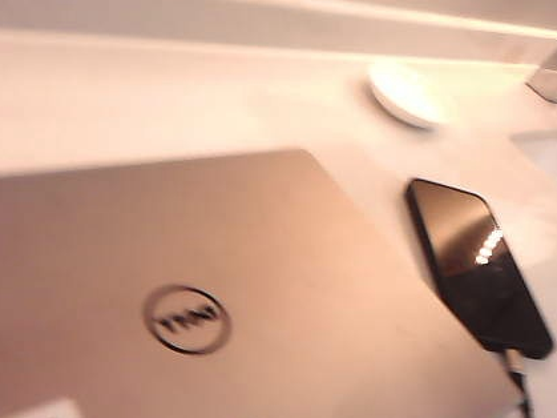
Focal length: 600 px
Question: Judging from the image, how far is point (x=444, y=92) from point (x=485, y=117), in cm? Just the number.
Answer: 6

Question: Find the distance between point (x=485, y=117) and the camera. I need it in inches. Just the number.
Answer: 27

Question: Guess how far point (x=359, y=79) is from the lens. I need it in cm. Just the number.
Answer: 63

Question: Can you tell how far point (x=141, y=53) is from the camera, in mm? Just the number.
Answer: 503

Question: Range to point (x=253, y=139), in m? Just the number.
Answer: 0.47

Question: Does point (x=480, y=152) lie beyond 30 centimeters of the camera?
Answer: yep

